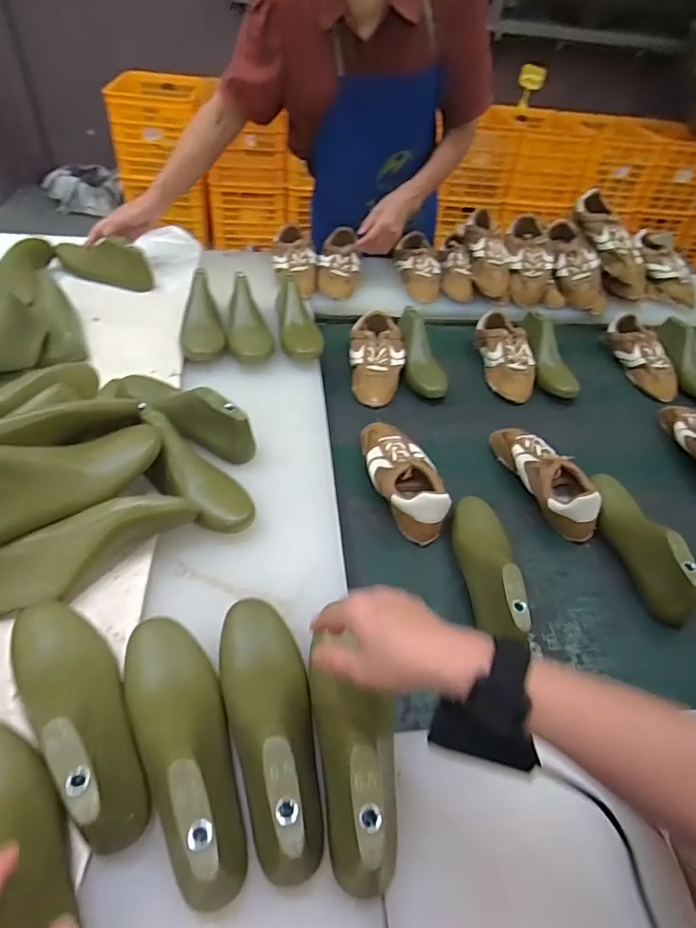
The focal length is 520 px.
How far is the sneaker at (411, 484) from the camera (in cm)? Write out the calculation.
Edge pixels: (369, 424), (438, 537)
True size across the view ≈ 19.8 cm
Size in pixels = √((438 − 369)² + (537 − 424)²) = 132 px
Depth = focal length × true size ÷ size in pixels = 520 × 19.8 ÷ 132 = 78.0 cm
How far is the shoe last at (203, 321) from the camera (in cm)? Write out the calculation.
Edge pixels: (202, 268), (202, 362)
True size across the view ≈ 16.9 cm
Size in pixels = 362 − 268 = 94 px
Depth = focal length × true size ÷ size in pixels = 520 × 16.9 ÷ 94 = 93.5 cm
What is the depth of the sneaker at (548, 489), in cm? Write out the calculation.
Edge pixels: (501, 429), (590, 539)
True size across the view ≈ 21.9 cm
Size in pixels = √((590 − 501)² + (539 − 429)²) = 141 px
Depth = focal length × true size ÷ size in pixels = 520 × 21.9 ÷ 141 = 80.8 cm
